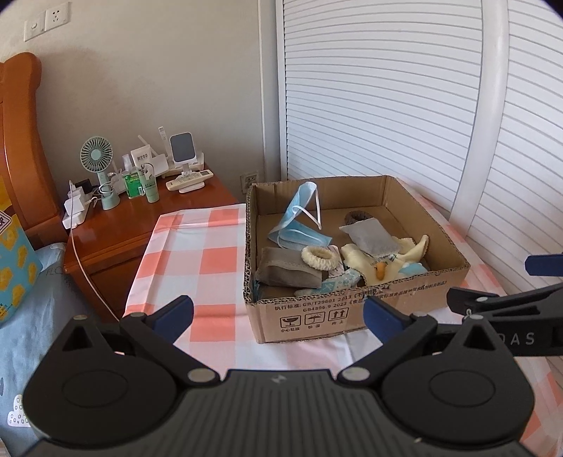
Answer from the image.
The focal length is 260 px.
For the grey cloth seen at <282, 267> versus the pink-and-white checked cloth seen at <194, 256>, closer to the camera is the grey cloth.
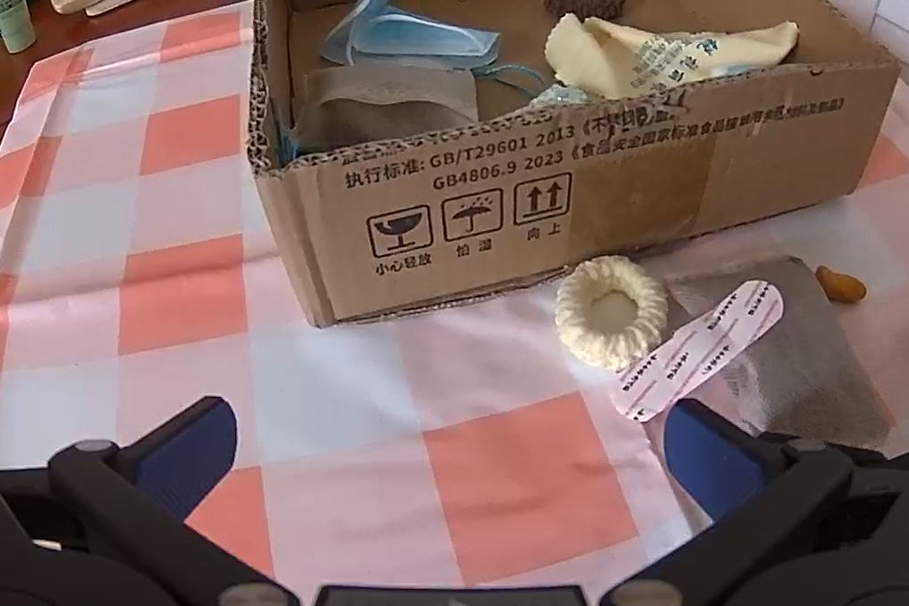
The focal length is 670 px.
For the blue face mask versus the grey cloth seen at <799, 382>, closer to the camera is the grey cloth.
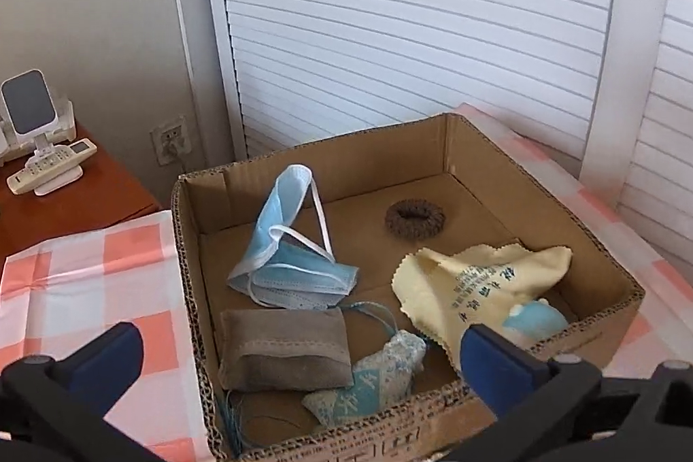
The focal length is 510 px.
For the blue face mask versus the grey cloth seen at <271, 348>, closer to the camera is the grey cloth.
